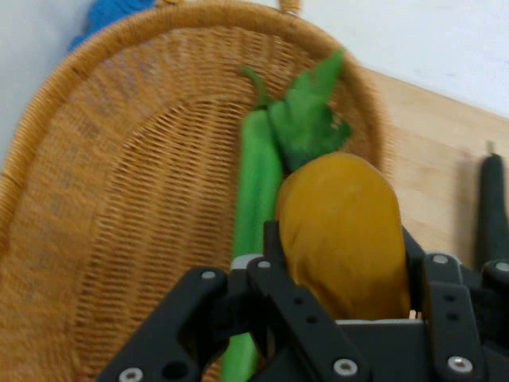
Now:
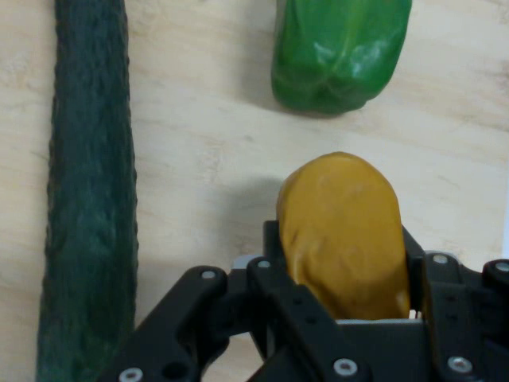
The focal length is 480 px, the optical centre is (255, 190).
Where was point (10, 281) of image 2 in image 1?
out of view
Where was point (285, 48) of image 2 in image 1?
out of view
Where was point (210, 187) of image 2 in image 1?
out of view
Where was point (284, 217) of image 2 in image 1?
moved
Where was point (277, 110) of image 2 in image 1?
out of view
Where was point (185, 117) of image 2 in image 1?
out of view
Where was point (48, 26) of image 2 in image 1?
hidden
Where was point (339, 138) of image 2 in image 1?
out of view
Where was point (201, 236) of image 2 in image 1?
out of view
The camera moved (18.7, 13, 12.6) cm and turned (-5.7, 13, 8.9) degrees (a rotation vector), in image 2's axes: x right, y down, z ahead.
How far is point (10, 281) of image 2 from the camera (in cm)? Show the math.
Match in image 1: out of view, so can't triangulate
Estimated depth ≈ 22.7 cm
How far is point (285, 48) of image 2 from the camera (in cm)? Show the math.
Match in image 1: out of view, so can't triangulate
Estimated depth ≈ 22.6 cm
